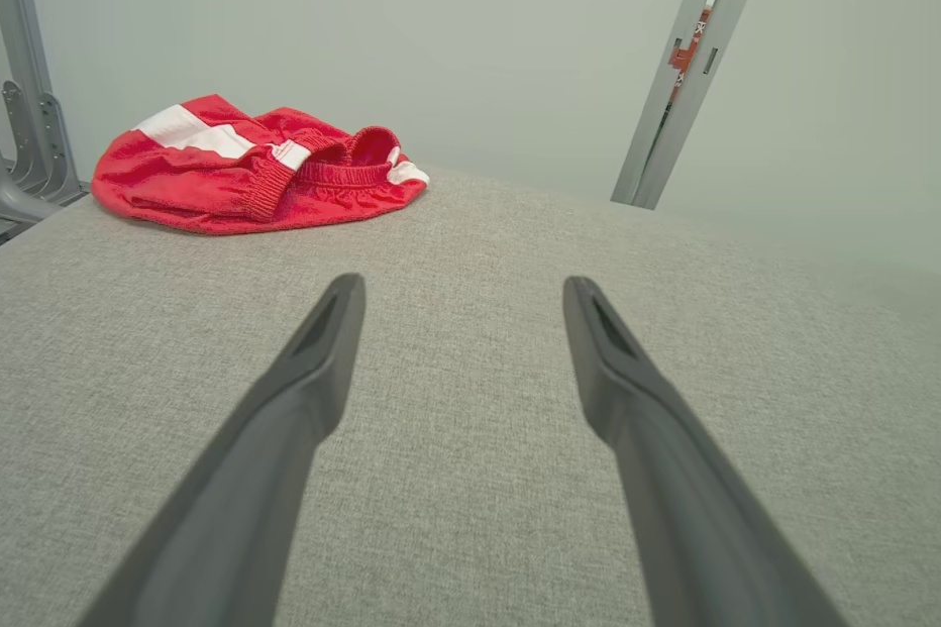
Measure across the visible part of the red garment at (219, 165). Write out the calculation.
Physical size ≈ 25.6 cm
Edges: (109, 146), (411, 200)
Size in pixels = √((411 - 109)² + (200 - 146)²) = 307 px
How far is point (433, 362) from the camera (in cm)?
25.4
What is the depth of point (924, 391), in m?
0.29
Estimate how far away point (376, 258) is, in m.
0.32
